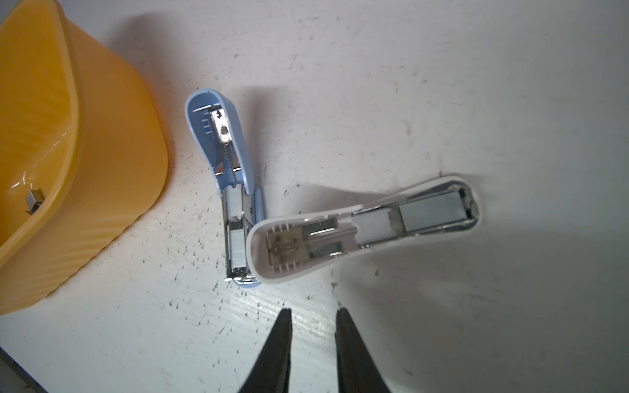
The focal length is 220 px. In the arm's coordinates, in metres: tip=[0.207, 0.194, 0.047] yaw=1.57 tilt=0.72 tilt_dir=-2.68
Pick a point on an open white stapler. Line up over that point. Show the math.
Open white stapler: pixel (368, 224)
Going straight down, the gripper lands at: (333, 297)
Error right in the image ≈ 0.022 m
Error up in the image ≈ 0.038 m
Image right, in the arm's axes = (cos(yaw), sin(yaw)) = (cos(1.57), sin(1.57)) = (0.001, 1.000)
Image up, in the arm's axes = (-sin(yaw), cos(yaw)) = (-1.000, 0.001)
Move = error right × image right + error up × image up = 0.022 × (0.001, 1.000) + 0.038 × (-1.000, 0.001) = (-0.038, 0.022) m
Target = tip + move = (0.207, 0.194) + (-0.038, 0.022) = (0.169, 0.216) m
Distance to move = √((-0.038)² + 0.022²) = 0.044 m
Lined up before the move (within 0.02 m)? 0.044 ≥ 0.02, so no
